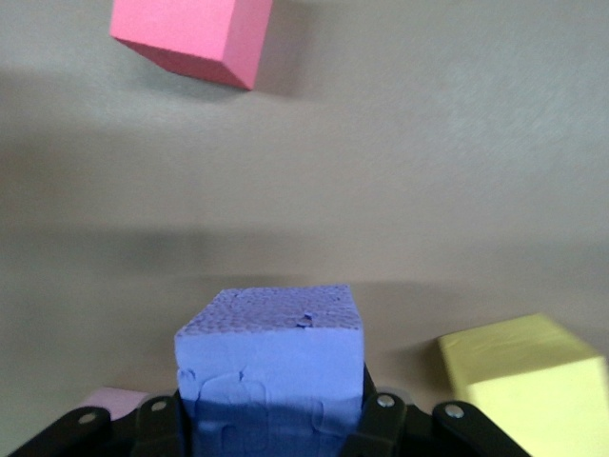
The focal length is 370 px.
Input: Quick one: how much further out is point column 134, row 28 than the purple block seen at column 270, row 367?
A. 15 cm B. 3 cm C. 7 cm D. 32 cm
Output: C. 7 cm
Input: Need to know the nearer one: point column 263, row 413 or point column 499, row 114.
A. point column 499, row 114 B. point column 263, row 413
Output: B. point column 263, row 413
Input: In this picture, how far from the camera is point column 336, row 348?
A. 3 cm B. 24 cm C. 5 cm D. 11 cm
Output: D. 11 cm
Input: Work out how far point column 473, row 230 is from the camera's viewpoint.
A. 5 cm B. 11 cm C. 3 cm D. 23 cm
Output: D. 23 cm
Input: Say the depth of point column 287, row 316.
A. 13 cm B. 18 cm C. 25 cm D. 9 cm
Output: A. 13 cm
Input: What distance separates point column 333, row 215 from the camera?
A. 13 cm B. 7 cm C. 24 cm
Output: C. 24 cm
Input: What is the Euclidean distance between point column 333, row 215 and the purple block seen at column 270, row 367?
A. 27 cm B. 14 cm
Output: B. 14 cm
